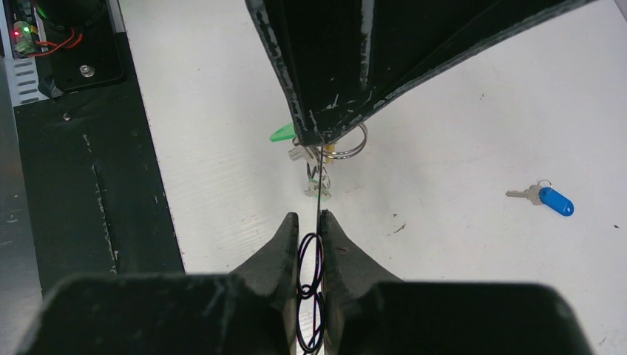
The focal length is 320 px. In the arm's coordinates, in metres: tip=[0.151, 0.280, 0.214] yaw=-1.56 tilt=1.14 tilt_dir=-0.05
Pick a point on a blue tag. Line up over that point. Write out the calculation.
Blue tag: at (551, 197)
Going straight down, the gripper lands at: (288, 244)
Offset right in the image ≈ 0.316 m
Offset up in the image ≈ 0.056 m
Image right, in the arm's axes = (cos(yaw), sin(yaw)) = (cos(-1.56), sin(-1.56)) = (0.011, -1.000)
Image up, in the arm's axes = (-sin(yaw), cos(yaw)) = (1.000, 0.011)
Move = offset right · image right + offset up · image up = 0.316 · (0.011, -1.000) + 0.056 · (1.000, 0.011) = (0.059, -0.315) m
Goal = tip + move = (0.151, 0.280) + (0.059, -0.315) = (0.210, -0.035) m
Length of the move = √(0.059² + (-0.315)²) = 0.320 m
Lined up before the move (within 0.02 m)? 0.320 ≥ 0.02, so no
